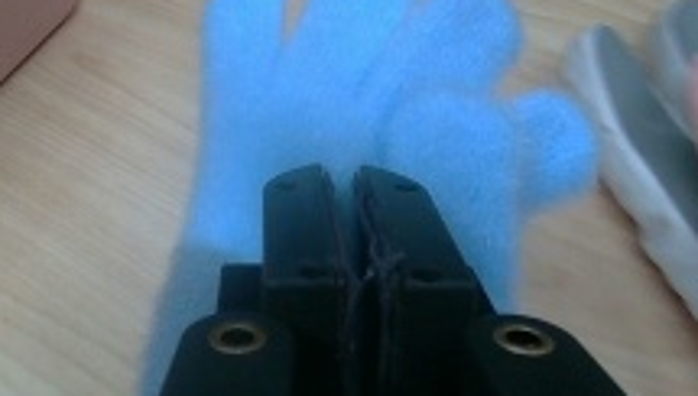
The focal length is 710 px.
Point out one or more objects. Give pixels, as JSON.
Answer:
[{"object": "blue glove", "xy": [361, 118]}]

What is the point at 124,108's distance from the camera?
0.911 feet

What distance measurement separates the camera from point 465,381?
0.237 ft

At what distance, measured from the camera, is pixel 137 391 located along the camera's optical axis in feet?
0.705

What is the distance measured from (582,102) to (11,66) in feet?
0.734

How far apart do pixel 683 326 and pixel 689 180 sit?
4.5 centimetres

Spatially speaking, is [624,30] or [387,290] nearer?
[387,290]

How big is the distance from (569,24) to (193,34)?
159 millimetres

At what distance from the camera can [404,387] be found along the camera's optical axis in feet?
0.253

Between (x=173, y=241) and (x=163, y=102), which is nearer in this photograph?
(x=173, y=241)

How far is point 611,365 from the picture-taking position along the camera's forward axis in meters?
0.224

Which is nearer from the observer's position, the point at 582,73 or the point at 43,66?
the point at 582,73

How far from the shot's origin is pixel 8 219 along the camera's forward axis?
24.8 cm

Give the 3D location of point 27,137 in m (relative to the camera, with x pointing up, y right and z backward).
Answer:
(0.024, -0.128, -0.268)

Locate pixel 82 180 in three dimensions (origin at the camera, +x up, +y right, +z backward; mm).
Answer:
(7, -101, -258)

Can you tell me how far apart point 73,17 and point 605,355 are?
25.4cm

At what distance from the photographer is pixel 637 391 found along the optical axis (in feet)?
0.719

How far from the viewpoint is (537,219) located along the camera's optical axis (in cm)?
25.2
